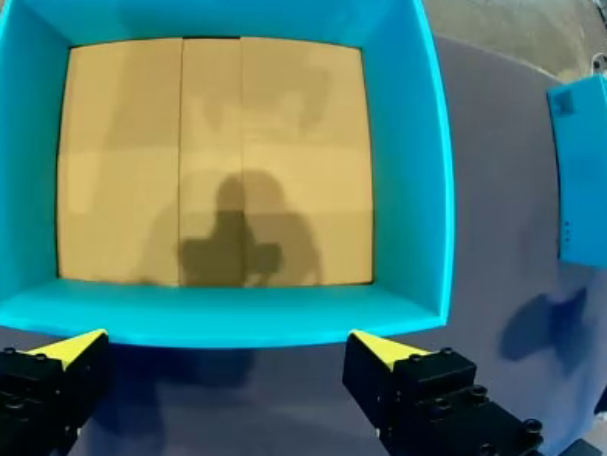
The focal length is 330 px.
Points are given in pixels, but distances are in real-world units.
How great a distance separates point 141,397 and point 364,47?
0.496m

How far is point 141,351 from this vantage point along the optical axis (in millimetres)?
317

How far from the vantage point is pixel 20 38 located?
0.568 ft

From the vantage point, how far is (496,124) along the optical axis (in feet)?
1.368

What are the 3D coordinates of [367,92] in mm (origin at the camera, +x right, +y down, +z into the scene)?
(81, -155, 356)

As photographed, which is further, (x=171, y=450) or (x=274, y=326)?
(x=171, y=450)

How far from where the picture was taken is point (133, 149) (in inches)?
11.88

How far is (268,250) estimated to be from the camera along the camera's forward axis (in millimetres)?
340

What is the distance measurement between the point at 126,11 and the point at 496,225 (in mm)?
531

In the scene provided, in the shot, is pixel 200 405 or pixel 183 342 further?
pixel 200 405

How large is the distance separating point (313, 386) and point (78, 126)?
40.9cm

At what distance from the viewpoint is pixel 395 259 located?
31.9 cm

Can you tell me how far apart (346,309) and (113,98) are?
318mm

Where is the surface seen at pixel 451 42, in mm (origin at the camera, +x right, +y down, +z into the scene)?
(237, -263, 397)

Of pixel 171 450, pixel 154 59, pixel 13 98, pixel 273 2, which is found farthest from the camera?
pixel 171 450

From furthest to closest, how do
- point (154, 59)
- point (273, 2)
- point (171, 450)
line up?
point (171, 450)
point (154, 59)
point (273, 2)

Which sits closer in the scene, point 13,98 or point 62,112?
point 13,98

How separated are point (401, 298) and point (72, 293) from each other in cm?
30.9

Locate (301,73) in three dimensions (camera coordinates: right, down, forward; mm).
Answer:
(4, -171, 339)

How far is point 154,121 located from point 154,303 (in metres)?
0.188

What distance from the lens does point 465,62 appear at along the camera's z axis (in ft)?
1.319

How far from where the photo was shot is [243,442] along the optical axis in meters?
0.351

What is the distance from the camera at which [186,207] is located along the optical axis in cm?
31.9
